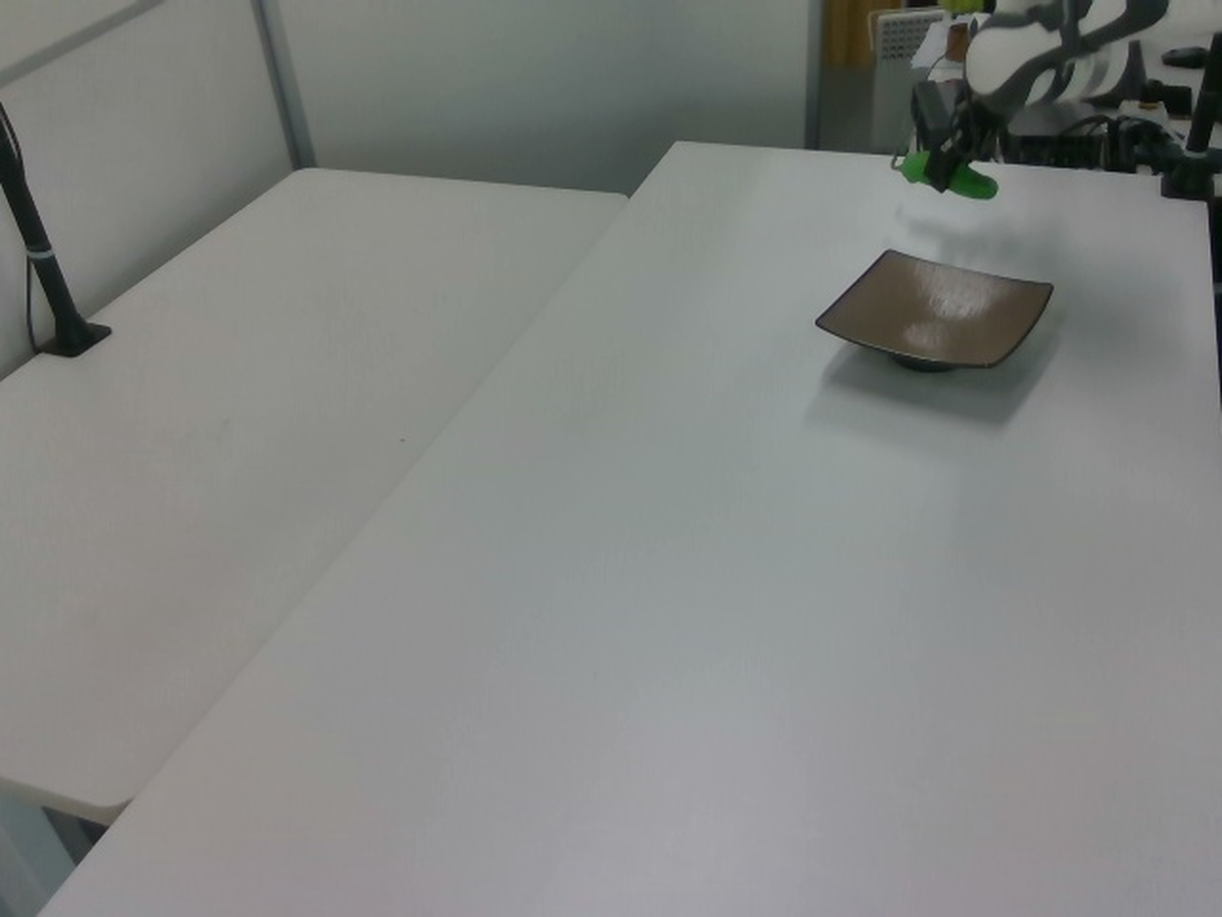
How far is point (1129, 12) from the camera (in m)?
1.09
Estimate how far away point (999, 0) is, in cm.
132.8
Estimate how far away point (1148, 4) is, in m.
1.08
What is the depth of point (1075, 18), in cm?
114.1
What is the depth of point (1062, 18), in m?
1.16
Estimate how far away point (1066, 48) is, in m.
1.16
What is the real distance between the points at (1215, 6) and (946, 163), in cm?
43.6
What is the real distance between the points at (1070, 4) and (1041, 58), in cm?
5.8
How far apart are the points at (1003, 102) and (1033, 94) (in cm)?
3.2
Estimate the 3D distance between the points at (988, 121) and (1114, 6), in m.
0.33
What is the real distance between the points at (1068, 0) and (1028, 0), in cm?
15.4
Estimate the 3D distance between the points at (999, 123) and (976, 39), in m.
0.20
